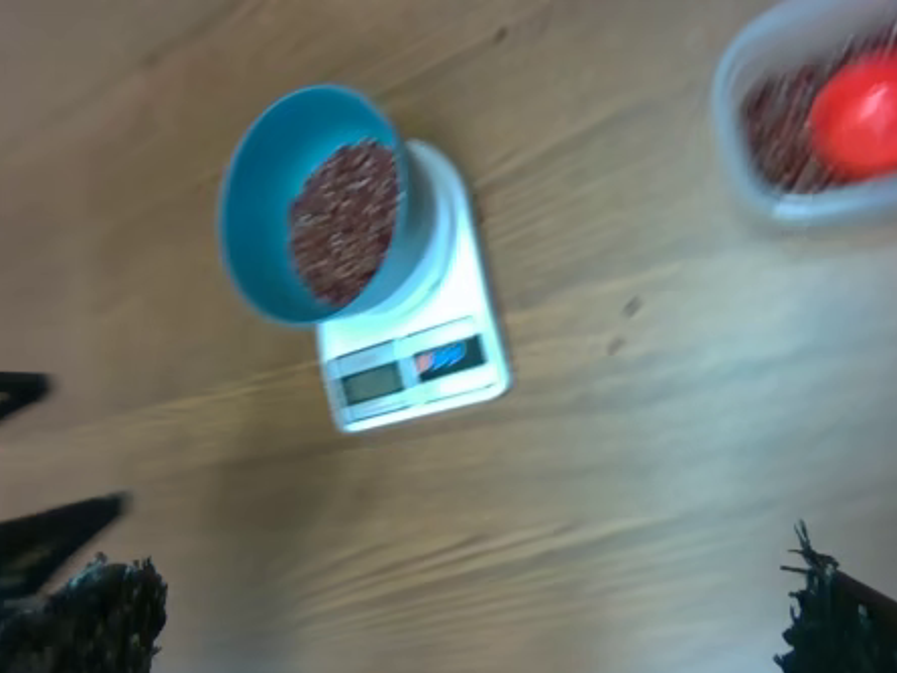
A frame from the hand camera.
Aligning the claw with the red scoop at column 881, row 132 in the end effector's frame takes 20 centimeters right and 4 centimeters up.
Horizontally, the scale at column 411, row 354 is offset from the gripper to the left.
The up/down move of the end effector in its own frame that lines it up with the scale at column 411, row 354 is 14 centimeters down.
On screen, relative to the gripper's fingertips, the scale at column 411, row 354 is higher.
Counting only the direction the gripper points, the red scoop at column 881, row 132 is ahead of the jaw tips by 28 centimeters.
